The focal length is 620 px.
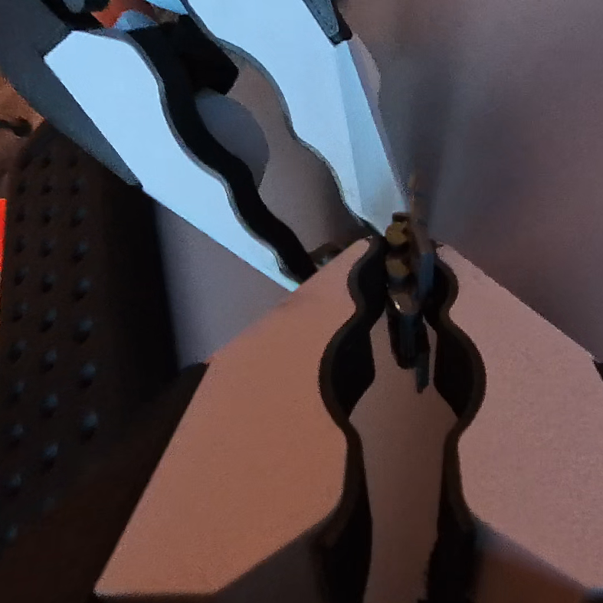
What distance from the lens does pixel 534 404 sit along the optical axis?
0.271ft

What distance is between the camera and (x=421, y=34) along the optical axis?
0.220m

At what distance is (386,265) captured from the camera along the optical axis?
0.127 meters

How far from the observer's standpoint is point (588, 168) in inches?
6.14

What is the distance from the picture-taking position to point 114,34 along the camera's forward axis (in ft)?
0.565

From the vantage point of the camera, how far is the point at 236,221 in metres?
0.183
